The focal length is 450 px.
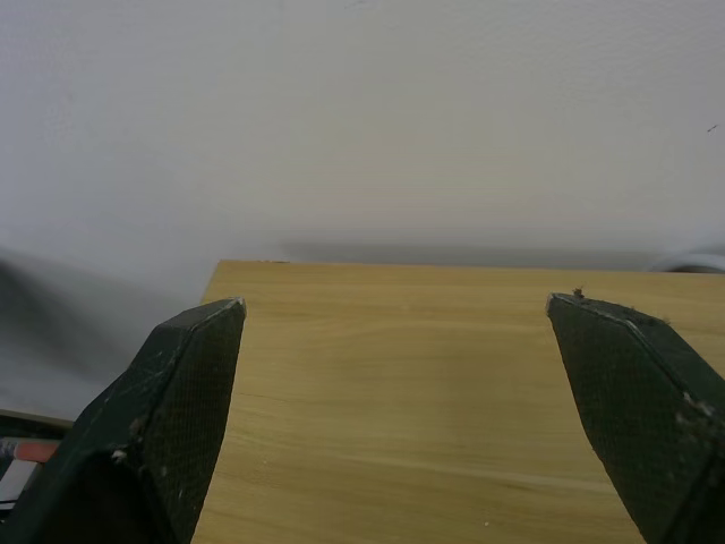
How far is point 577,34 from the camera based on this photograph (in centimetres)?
17.2

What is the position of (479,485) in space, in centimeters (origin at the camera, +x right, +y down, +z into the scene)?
(4.7, 8.4, 17.4)

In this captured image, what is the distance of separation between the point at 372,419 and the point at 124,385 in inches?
6.07

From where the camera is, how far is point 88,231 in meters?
0.350

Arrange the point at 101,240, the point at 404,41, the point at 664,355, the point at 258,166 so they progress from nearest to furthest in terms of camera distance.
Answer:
the point at 664,355
the point at 404,41
the point at 258,166
the point at 101,240

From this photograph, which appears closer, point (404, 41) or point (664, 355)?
point (664, 355)

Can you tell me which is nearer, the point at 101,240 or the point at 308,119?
the point at 308,119

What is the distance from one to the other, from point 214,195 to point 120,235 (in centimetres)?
11.2

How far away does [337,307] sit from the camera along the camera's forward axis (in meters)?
0.258

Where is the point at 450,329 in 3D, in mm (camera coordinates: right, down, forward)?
(46, 30, 231)

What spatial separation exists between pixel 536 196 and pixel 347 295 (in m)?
0.117

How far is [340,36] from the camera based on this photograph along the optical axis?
19.0 centimetres

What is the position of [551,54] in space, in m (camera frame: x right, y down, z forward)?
(0.077, -0.088, 0.180)

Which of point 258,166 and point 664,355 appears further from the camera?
point 258,166

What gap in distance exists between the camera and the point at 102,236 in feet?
1.152

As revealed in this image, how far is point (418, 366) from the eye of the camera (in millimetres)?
218

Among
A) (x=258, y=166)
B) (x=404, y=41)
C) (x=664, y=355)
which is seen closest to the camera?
(x=664, y=355)

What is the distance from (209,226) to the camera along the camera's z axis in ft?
1.015

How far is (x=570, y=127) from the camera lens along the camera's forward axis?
0.661ft

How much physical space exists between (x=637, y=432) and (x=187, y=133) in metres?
0.251

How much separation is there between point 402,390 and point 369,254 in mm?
106

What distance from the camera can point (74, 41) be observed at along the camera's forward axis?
21.9 centimetres

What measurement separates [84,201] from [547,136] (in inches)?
12.09
